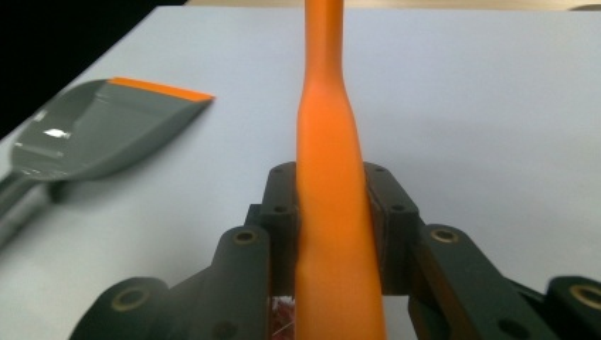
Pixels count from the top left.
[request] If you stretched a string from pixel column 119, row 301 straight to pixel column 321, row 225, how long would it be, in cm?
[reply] ~4.6 centimeters
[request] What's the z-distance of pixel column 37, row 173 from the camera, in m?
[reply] Maybe 0.265 meters.
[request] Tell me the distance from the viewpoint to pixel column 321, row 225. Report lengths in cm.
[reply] 8.0 centimeters from the camera.
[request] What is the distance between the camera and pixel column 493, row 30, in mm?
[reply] It's about 248 millimeters away.
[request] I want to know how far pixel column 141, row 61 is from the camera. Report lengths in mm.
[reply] Maybe 401 millimeters.
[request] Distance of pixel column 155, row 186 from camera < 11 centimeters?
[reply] no
